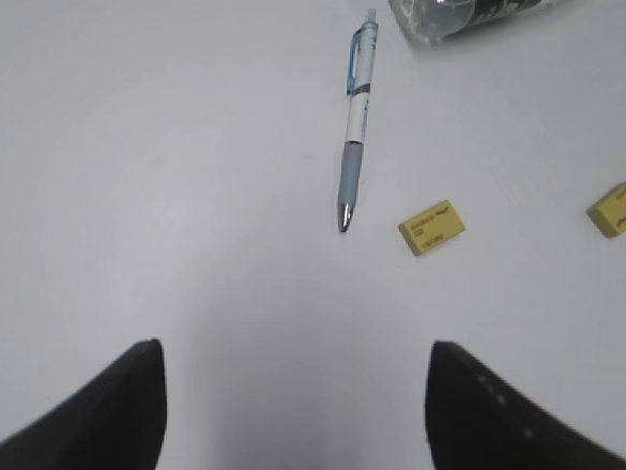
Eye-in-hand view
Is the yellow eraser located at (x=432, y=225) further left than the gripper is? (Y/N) N
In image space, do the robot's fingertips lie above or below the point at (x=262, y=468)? above
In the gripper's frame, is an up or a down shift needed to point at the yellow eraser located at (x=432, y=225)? down
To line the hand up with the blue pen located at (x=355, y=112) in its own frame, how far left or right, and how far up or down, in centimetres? 4.0 cm right; 2.8 cm up
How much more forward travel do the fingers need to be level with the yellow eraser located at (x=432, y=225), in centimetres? 18.5 cm
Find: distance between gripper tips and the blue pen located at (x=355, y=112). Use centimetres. 22.6 cm
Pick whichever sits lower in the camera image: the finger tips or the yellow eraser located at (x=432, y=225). the finger tips
